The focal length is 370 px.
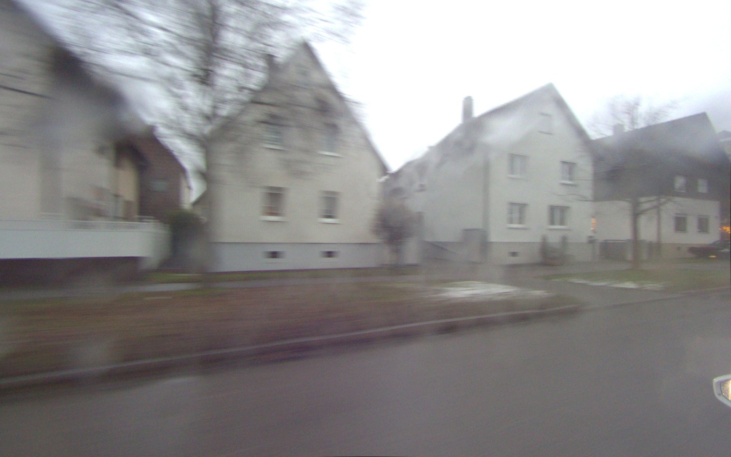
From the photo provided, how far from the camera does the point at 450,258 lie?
61.4 ft

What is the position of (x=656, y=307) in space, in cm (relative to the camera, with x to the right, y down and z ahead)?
(604, 154, 786)

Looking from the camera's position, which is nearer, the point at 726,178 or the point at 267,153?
the point at 267,153

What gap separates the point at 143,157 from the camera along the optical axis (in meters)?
27.4

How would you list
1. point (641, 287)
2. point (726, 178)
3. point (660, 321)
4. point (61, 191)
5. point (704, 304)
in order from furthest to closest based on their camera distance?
point (726, 178)
point (61, 191)
point (641, 287)
point (704, 304)
point (660, 321)

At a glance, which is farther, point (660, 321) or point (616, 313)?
point (616, 313)

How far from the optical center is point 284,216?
15.4m

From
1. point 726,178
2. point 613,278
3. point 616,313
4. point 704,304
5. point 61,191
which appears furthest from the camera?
point 726,178

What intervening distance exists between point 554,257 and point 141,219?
19.4 meters

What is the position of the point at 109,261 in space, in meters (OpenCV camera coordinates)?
(-7.66, 0.85, 11.09)

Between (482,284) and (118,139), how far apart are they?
22.7m

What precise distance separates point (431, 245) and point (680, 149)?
13.7 meters

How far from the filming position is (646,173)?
14957 mm

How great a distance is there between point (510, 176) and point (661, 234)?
15229 mm

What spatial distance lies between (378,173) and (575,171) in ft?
45.1

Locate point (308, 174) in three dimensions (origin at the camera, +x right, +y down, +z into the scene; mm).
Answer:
(-2508, -2302, 15891)

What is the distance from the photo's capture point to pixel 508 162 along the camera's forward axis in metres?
21.2

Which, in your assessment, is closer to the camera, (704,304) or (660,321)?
(660,321)

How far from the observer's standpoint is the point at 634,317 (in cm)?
673

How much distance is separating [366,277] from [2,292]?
23.8ft

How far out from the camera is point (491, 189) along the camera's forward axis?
20.4 meters

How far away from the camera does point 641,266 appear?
15.0 metres

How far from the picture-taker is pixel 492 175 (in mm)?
20389
